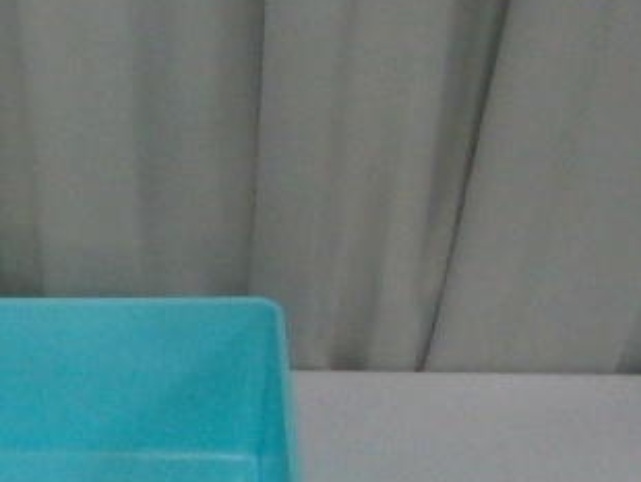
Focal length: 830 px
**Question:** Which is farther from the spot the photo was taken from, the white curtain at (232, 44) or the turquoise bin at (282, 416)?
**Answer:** white curtain

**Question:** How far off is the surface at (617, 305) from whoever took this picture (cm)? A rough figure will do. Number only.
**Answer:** 54

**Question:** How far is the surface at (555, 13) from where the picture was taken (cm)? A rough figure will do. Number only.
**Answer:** 44

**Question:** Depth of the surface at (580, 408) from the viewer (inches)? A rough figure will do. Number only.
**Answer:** 21

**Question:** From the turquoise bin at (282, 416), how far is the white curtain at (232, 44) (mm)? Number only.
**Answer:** 207

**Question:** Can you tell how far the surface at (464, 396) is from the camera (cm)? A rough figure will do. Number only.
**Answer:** 55

